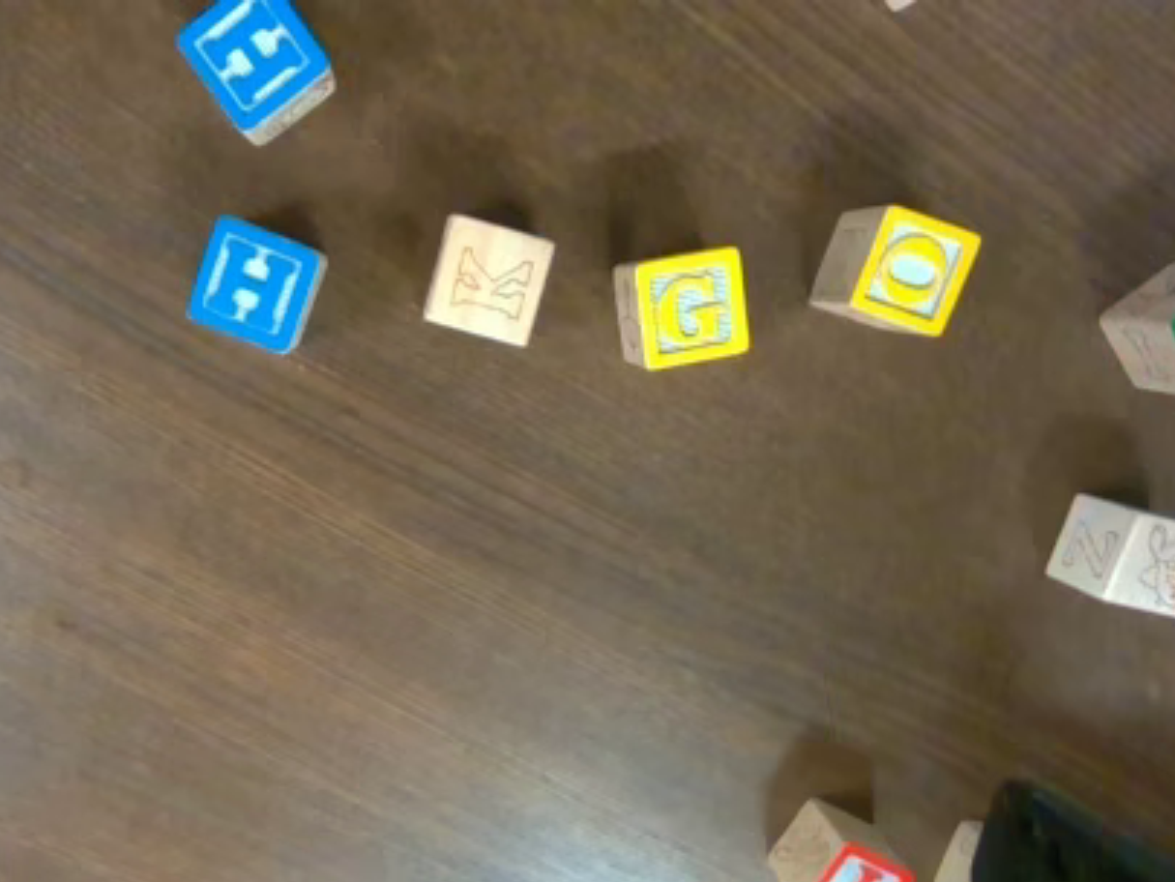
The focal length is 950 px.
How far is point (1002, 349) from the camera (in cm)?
30.8
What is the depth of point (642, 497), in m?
0.31
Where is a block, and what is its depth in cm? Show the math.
Position in the image: (900, 256)
Endpoints: (832, 248), (961, 291)
Apparent size = √((961 − 832)² + (291 − 248)²) = 136 px
Actual size ≈ 3.9 cm
Distance = focal length × actual size ÷ apparent size = 950 × 3.9 ÷ 136 = 27.2 cm
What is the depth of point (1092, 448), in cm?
31.8
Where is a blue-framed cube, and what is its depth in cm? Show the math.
Position in the image: (262, 271)
Endpoints: (203, 265), (308, 307)
Apparent size = √((308 − 203)² + (307 − 265)²) = 113 px
Actual size ≈ 3.1 cm
Distance = focal length × actual size ÷ apparent size = 950 × 3.1 ÷ 113 = 26.1 cm
